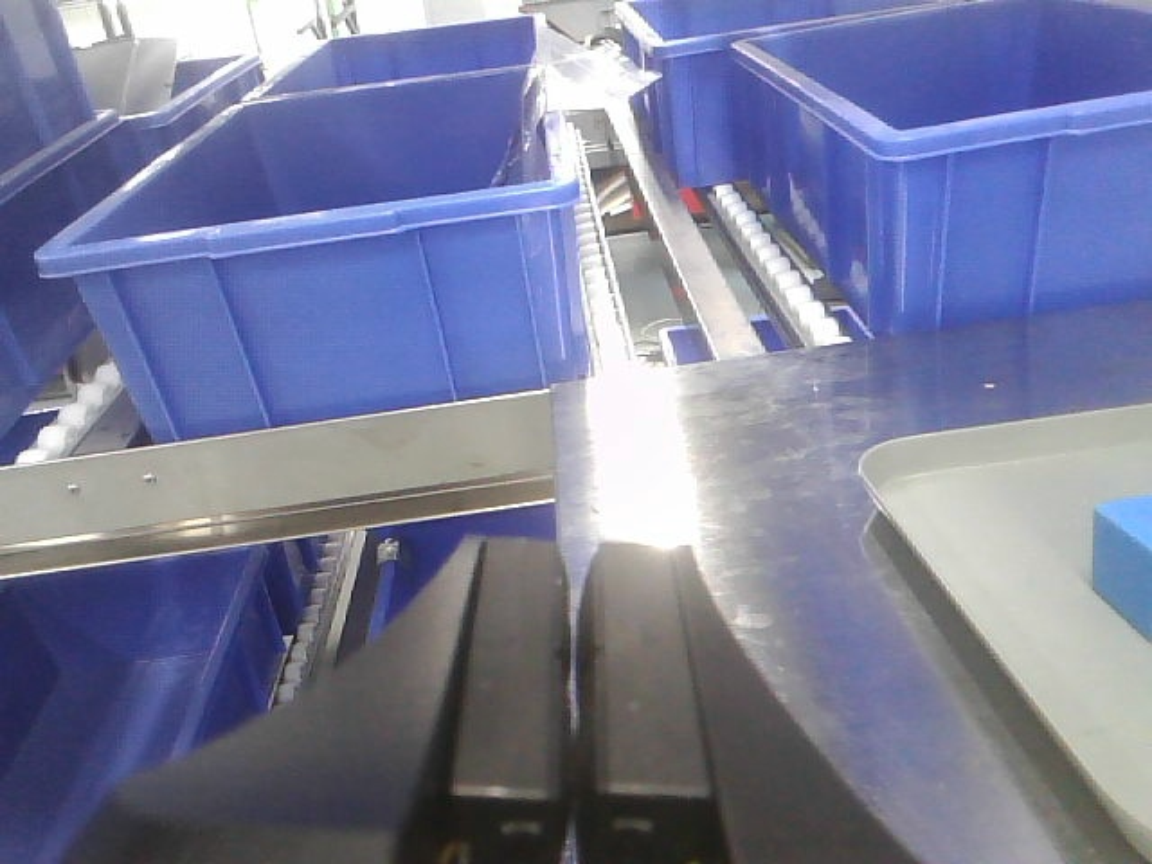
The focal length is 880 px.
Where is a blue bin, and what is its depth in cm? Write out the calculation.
Pixel: (357, 251)
Endpoints: (82, 289), (572, 220)
Size in the image = √((572 − 82)² + (289 − 220)²) = 495 px
True size ≈ 32.0 cm
Distance from the camera = focal length × true size / size in the image = 880 × 32.0 / 495 = 56.9 cm
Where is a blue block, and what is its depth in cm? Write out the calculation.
Pixel: (1122, 530)
Endpoints: (1122, 499), (1122, 614)
Size in the image = 614 − 499 = 115 px
True size ≈ 4.0 cm
Distance from the camera = focal length × true size / size in the image = 880 × 4.0 / 115 = 30.6 cm
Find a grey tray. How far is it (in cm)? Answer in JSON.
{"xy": [994, 503], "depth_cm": 39.8}
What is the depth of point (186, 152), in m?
0.804
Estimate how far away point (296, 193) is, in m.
1.008
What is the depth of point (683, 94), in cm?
101.4
